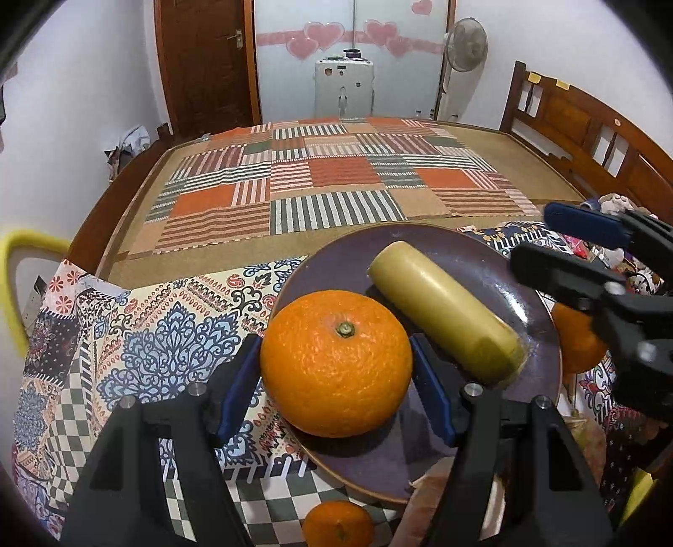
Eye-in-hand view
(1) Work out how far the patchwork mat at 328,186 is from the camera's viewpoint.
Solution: 61.8 centimetres.
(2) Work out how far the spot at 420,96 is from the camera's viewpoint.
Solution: 165.2 centimetres.
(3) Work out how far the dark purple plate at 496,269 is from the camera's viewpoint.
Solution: 17.5 centimetres.
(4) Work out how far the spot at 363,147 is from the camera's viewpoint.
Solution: 79.5 centimetres.
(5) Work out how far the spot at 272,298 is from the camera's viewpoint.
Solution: 18.4 centimetres.
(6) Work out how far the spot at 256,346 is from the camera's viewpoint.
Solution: 9.7 centimetres.
